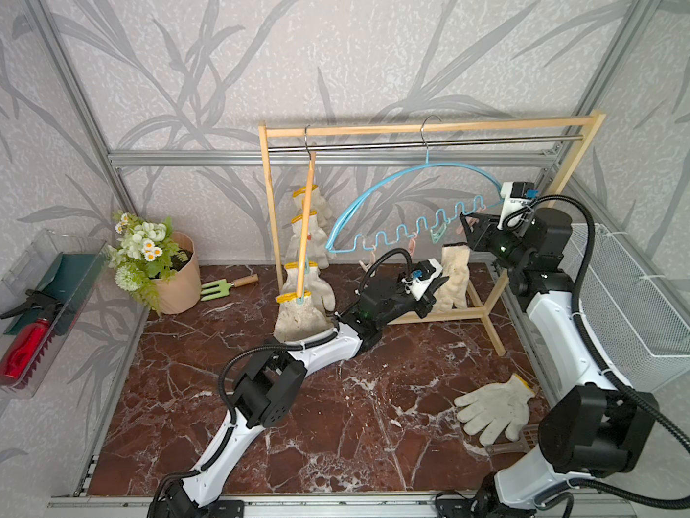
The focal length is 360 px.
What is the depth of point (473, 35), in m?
0.768
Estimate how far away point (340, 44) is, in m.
0.784
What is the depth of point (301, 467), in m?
0.822
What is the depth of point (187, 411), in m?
0.907
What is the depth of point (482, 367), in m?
0.986
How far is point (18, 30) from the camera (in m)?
0.700
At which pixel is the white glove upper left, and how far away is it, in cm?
(319, 205), 95.8 cm
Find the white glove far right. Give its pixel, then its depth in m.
(489, 409), 0.907 m
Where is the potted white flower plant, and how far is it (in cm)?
(159, 263), 88.7 cm
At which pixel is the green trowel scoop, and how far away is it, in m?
(57, 303), 0.676 m
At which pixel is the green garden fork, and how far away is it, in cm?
(220, 288), 116.2 cm
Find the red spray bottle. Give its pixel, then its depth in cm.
(13, 368), 56.7 cm
